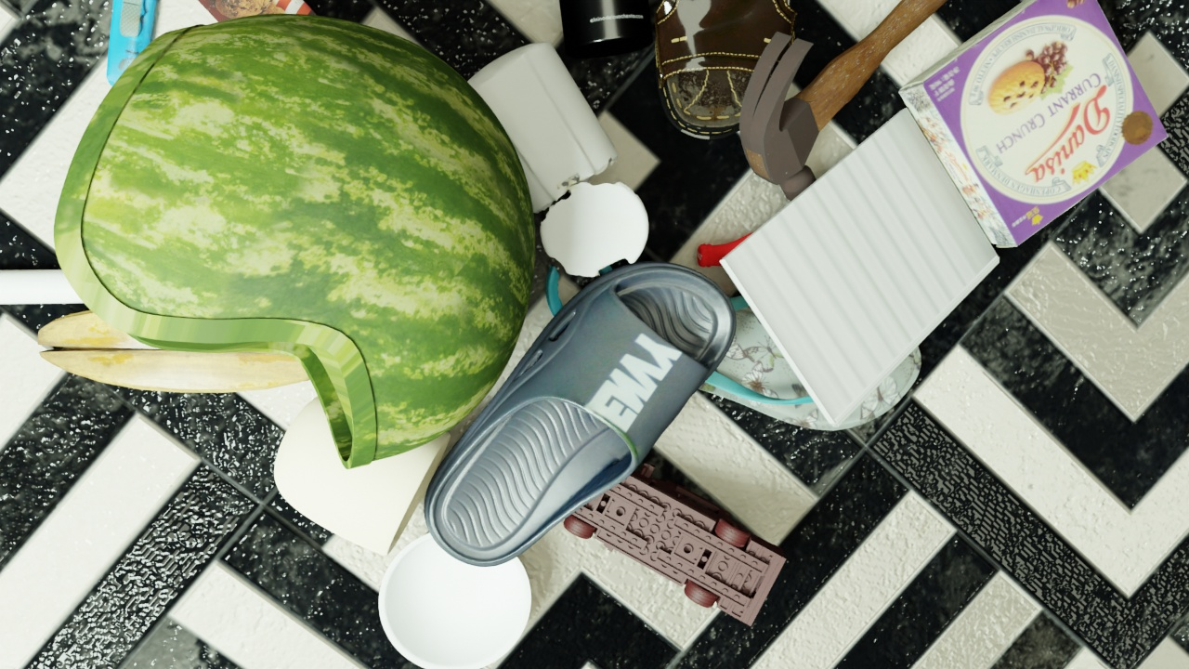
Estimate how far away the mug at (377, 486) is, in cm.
59.4
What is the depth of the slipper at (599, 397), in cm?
57.3
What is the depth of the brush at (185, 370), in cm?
59.5
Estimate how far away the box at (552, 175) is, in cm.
58.5
